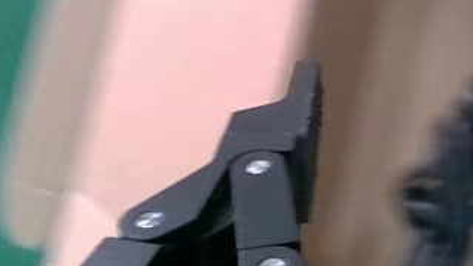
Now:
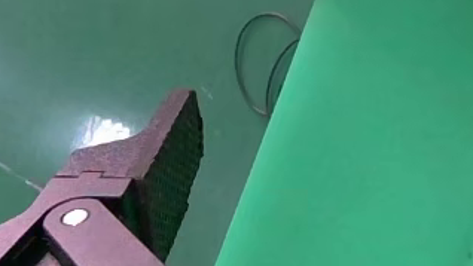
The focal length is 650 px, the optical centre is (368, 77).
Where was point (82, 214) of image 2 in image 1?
on the gripper
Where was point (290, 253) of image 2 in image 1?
out of view
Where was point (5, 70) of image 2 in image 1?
out of view
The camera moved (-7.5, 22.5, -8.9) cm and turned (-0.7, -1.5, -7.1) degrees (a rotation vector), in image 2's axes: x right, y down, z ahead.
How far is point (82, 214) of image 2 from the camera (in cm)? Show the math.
Match in image 1: it moves with the camera, so can't triangulate
Estimated depth ≈ 10.5 cm
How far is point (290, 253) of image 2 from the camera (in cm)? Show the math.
Match in image 1: out of view, so can't triangulate
Estimated depth ≈ 39.7 cm
